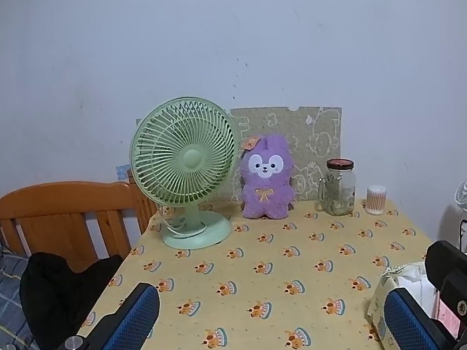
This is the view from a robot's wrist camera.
1. Quick check: is the purple plush rabbit less than 6.3cm wide? Write 1 for yes and 0 for no.
0
2. The green desk fan stays put; if you carried the wooden bed headboard at x=50, y=211 there, would you move it right or left across the image?
right
3. In this wrist-camera shot, is the wooden bed headboard at x=50, y=211 to the right or the left of the purple plush rabbit?
left
4. For reaching the wooden bed headboard at x=50, y=211, does the green desk fan go up or down in the picture?
down
5. Relative to where the green desk fan is, is the wooden bed headboard at x=50, y=211 farther from the lens or closer to it?
farther
